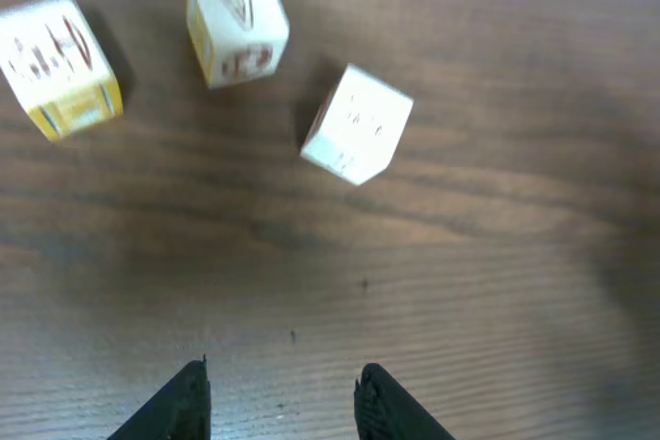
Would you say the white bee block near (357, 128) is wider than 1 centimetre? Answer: yes
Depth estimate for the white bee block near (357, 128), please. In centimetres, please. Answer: 15.9 centimetres
